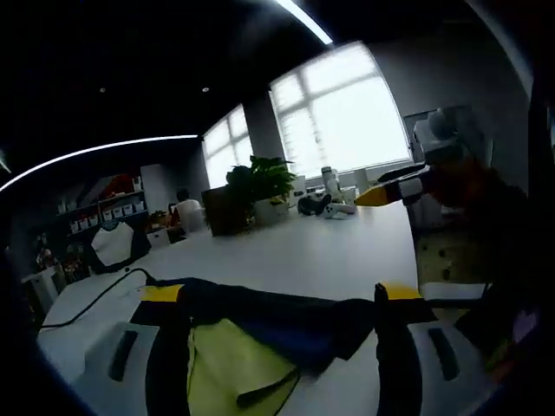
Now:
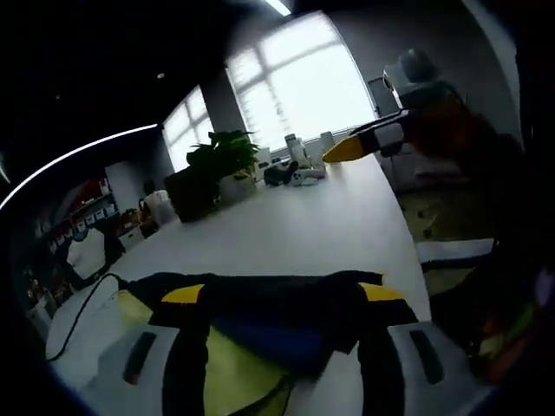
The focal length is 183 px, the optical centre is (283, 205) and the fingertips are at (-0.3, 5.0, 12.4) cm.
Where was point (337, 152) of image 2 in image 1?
[366, 198]
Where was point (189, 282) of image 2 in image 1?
[218, 291]
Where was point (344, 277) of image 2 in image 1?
[355, 304]
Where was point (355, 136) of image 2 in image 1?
[382, 186]
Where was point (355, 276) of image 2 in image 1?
[365, 302]
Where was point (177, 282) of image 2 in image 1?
[206, 289]
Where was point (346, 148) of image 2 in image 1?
[374, 195]
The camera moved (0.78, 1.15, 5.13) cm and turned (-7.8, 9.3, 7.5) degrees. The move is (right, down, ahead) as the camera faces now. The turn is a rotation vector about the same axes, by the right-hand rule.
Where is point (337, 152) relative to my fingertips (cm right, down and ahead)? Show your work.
Match in image 1: (366, 198)
Lens distortion: too large to triangulate
Depth ≈ 19.9 cm
Right of the camera ≈ 6.3 cm
Down from the camera ≈ -6.1 cm
From the fingertips = (right, down, depth) - fingertips = (6.3, -6.1, 19.9) - (-0.3, 5.0, 12.4) = (6.6, -11.1, 7.5) cm
Would closing now pinch that exact spot? no
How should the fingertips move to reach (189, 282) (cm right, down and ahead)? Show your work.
Match in image 1: (218, 291)
Lens distortion: too large to triangulate
Depth ≈ 25.4 cm
Right of the camera ≈ -15.7 cm
Down from the camera ≈ 12.8 cm
From the fingertips = (right, down, depth) - fingertips = (-15.7, 12.8, 25.4) - (-0.3, 5.0, 12.4) = (-15.4, 7.8, 13.0) cm
Would closing now pinch that exact spot? no
